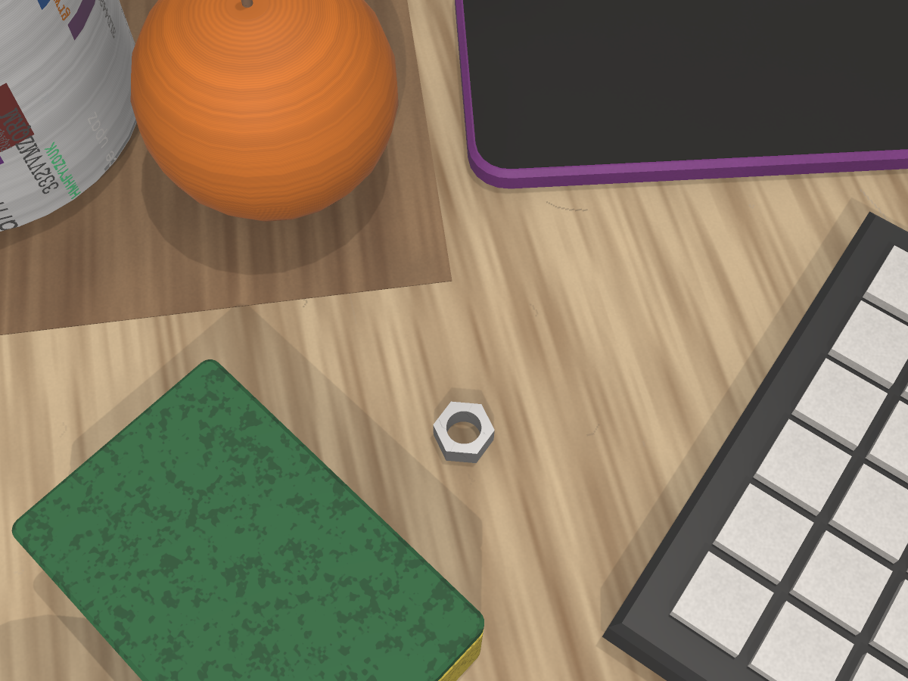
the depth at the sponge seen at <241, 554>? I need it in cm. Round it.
23 centimeters.

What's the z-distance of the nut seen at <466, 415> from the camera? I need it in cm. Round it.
27 centimeters.

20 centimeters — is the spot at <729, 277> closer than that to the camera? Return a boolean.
False

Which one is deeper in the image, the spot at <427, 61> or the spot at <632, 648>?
The spot at <427, 61>.

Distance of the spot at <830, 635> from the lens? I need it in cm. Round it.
24 centimeters.

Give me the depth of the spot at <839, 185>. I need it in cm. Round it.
31 centimeters.

